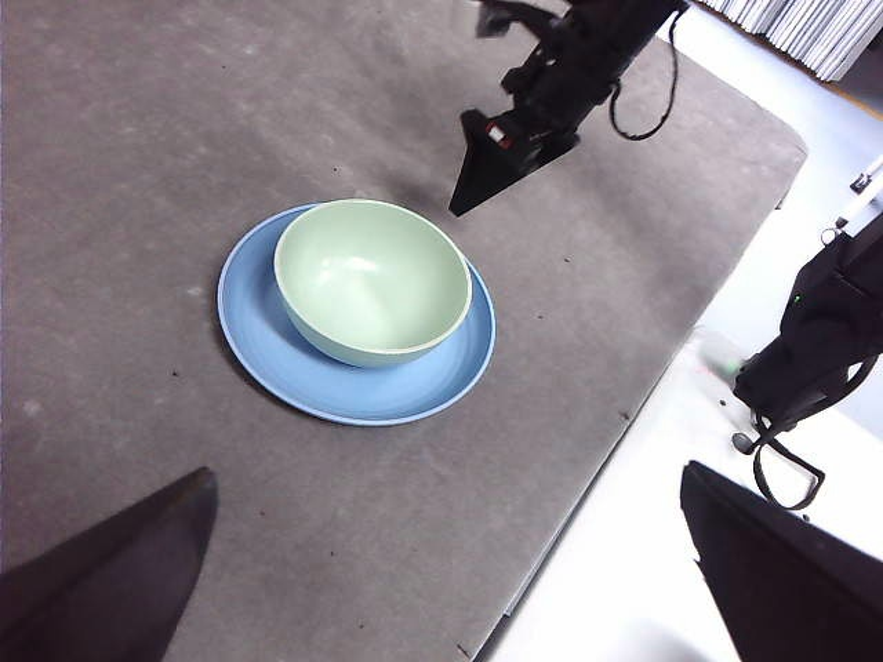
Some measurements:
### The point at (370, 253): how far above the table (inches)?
1.0 inches

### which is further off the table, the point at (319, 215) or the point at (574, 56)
the point at (574, 56)

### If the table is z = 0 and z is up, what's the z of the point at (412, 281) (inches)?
0.9 inches

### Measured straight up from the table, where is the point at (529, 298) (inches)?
0.0 inches

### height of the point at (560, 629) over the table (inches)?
0.0 inches

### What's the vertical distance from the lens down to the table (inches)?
15.1 inches

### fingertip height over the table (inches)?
10.7 inches

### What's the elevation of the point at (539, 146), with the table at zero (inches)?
4.2 inches

